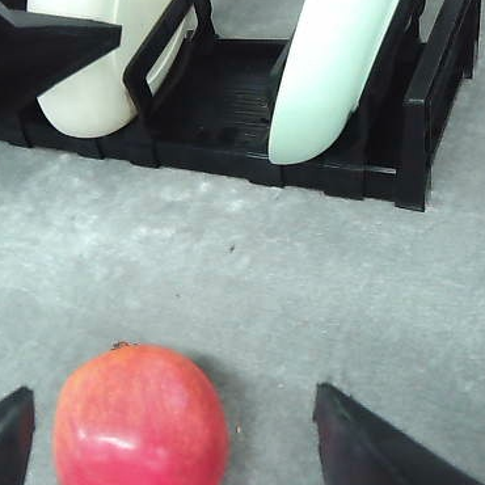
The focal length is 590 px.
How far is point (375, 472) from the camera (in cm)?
9.4
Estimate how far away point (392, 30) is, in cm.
29.3
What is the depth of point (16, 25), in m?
0.273
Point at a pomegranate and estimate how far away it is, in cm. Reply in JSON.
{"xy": [142, 438], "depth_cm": 22.8}
